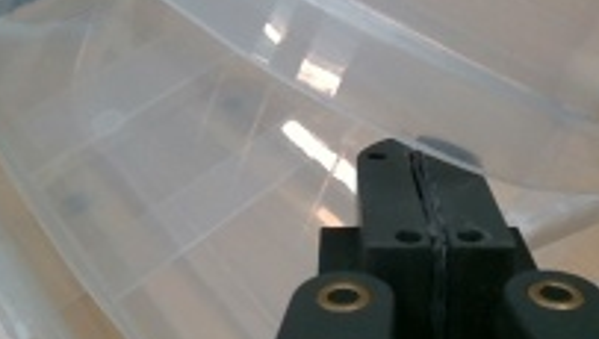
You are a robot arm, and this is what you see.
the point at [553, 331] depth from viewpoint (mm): 62
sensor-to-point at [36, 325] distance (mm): 230
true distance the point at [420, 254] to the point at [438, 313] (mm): 8
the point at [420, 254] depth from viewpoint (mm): 78
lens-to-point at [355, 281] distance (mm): 74
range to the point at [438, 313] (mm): 80
